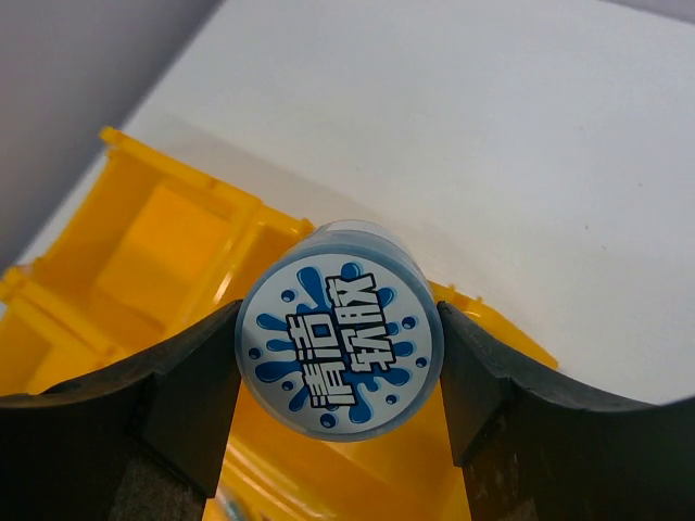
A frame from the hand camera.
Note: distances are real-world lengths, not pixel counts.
spatial distance point [675, 304] to point [337, 435]: 22.7 cm.
less depth (point [475, 419] vs point [277, 363]): Point [475, 419].
closer to viewer point [337, 435] vs point [557, 249]: Point [337, 435].
point [336, 187] z distance from camera: 32.3 cm.
point [675, 304] range from camera: 24.7 cm.
point [557, 249] → point [336, 187] length: 16.1 cm.
point [359, 76] depth: 35.0 cm.
